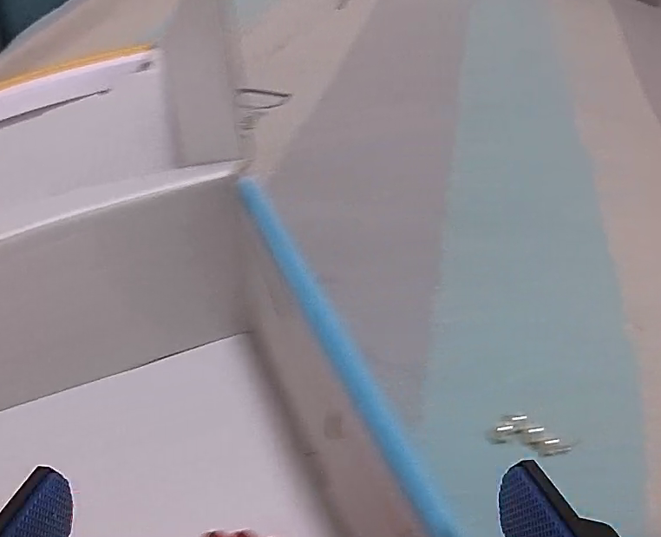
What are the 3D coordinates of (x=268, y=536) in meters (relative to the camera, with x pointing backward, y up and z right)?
(-0.239, -0.132, -0.029)

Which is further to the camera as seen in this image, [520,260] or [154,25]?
[154,25]

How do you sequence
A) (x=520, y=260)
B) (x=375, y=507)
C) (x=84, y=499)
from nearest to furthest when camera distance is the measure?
(x=375, y=507) < (x=84, y=499) < (x=520, y=260)

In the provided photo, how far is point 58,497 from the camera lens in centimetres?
9.3

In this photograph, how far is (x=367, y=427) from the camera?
0.172m

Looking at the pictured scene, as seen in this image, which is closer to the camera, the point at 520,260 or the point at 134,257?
the point at 134,257

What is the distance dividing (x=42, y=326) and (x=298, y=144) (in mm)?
305

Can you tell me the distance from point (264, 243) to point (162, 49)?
28.9cm

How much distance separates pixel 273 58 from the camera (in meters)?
0.638

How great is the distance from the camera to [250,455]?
0.885 feet

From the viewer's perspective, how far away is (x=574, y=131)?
1.829 ft

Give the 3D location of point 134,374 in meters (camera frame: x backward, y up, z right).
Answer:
(-0.300, -0.062, -0.117)

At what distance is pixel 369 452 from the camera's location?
0.178 m

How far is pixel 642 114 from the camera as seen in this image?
2.049ft

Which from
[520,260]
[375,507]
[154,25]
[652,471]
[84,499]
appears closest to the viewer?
[375,507]

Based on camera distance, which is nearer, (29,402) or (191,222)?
(191,222)

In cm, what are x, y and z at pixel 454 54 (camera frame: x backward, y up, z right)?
(-67.6, 29.4, 17.2)

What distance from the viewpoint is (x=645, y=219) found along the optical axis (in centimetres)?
45.2

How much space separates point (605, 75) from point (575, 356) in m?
0.562

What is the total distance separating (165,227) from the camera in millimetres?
248

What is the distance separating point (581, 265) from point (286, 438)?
0.885 ft

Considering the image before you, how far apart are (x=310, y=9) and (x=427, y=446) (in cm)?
70.7

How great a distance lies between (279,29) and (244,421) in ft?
1.978
